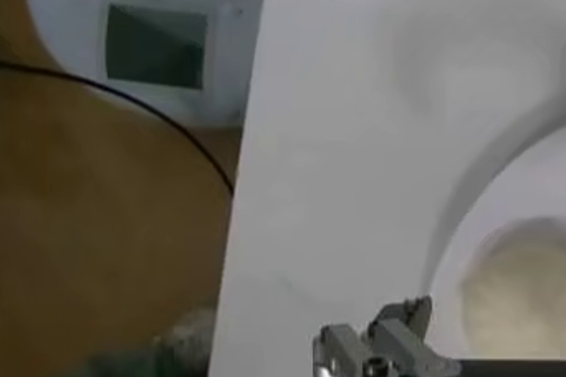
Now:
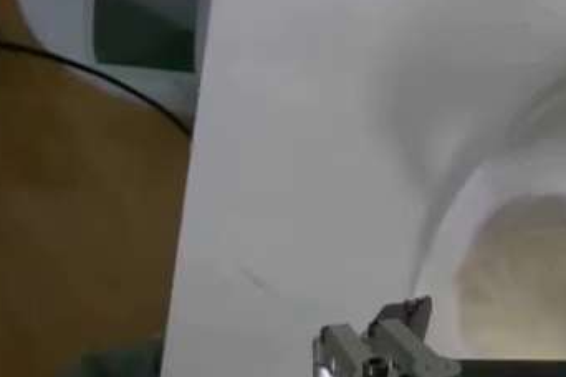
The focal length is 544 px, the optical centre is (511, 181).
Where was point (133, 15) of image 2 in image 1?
[144, 35]
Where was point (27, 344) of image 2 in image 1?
[27, 348]
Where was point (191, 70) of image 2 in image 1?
[198, 87]
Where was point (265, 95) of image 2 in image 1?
[301, 131]
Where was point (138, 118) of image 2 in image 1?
[141, 129]
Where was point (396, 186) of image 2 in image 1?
[411, 208]
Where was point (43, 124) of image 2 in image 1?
[48, 134]
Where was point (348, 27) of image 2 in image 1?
[371, 76]
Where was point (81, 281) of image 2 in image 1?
[83, 287]
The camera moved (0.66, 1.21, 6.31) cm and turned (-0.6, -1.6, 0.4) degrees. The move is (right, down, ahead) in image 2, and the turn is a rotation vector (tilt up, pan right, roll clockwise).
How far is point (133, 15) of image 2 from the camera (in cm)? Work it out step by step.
In image 1: (144, 35)
Lens distortion: small
Corrected for the turn = (144, 35) rotated by (0.6, 1.6, -0.4) degrees = (164, 34)
Disparity in x = 164 - 133 = 31 px
Pixels from centre = 164 - 511 = -347 px
Depth = (focal length * move right - pixels from centre * move ahead) / disparity = (544 * 0.66 - (-347) * 6.31) / 31 = (359.04 - (-2189.57)) / 31 = 2548.61 / 31 = 82.2 cm
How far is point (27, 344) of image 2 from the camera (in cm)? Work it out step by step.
In image 1: (27, 348)
Lens distortion: small
Corrected for the turn = (27, 348) rotated by (0.6, 1.6, -0.4) degrees = (56, 341)
Disparity in x = 56 - 27 = 29 px
Pixels from centre = 56 - 511 = -455 px
Depth = (focal length * move right - pixels from centre * move ahead) / disparity = (544 * 0.66 - (-455) * 6.31) / 29 = (359.04 - (-2871.05)) / 29 = 3230.09 / 29 = 111.4 cm
